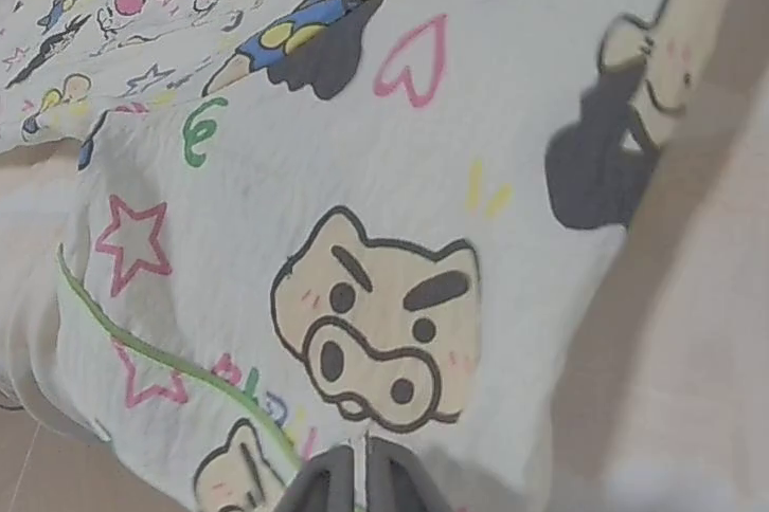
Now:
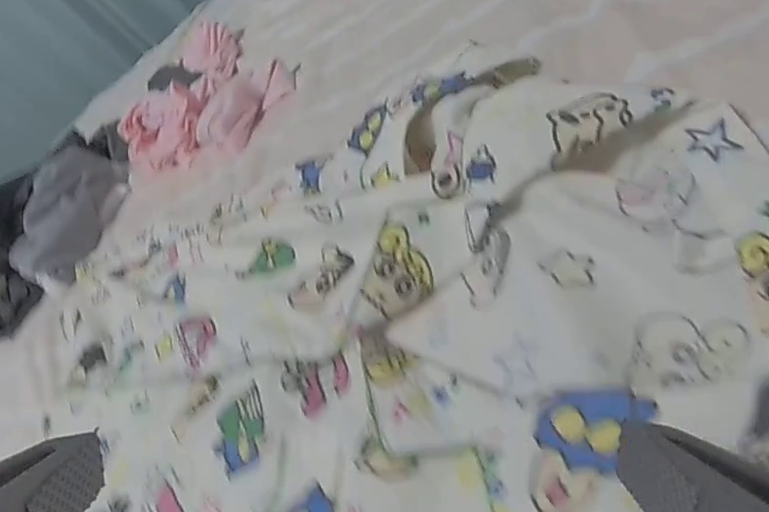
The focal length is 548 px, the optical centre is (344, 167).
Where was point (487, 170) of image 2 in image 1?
out of view
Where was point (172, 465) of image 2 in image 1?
out of view
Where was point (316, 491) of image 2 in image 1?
out of view
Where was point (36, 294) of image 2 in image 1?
out of view
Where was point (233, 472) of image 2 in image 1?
out of view
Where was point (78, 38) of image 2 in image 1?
out of view
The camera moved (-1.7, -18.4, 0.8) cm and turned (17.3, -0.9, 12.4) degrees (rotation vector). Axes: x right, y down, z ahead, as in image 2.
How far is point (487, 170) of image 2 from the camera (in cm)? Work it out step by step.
In image 1: out of view, so can't triangulate
Depth ≈ 26.7 cm
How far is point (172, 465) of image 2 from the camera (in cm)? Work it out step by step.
In image 1: out of view, so can't triangulate
Depth ≈ 31.4 cm
